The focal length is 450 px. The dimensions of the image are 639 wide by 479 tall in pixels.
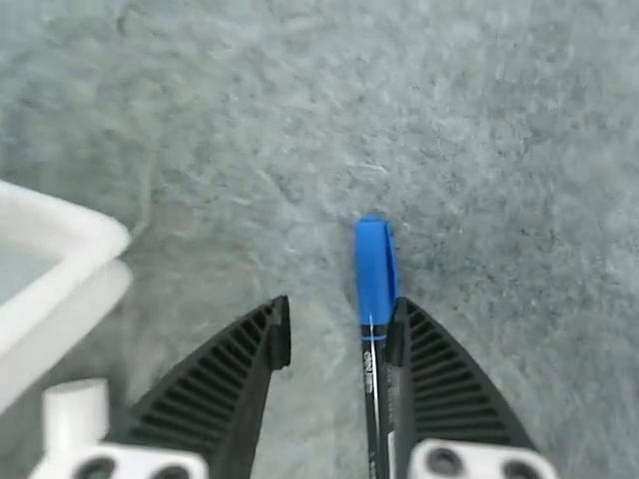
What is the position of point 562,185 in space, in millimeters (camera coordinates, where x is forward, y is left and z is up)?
(187, -97, 23)

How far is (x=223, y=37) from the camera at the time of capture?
0.616ft

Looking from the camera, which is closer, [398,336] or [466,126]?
[398,336]

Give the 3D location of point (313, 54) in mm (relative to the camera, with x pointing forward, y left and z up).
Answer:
(188, 6, 77)

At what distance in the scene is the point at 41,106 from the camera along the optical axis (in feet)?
0.610

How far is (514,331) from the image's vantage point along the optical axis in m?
0.186

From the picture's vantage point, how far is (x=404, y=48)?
188 mm

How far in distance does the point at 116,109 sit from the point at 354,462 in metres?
0.174

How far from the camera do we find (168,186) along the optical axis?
18.6cm

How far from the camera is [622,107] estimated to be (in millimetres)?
189

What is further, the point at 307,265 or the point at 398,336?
the point at 307,265

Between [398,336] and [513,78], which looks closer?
[398,336]

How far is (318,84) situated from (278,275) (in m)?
0.081

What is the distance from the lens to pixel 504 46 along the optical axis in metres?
0.188

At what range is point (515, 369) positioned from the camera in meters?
0.185

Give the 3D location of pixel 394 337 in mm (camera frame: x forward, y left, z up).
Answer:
(123, -18, -27)

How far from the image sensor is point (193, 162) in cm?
18.6

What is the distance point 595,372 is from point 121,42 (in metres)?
0.239

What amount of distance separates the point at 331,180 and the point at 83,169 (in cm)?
10.2

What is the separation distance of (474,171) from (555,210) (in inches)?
1.46

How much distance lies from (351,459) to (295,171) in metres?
0.120
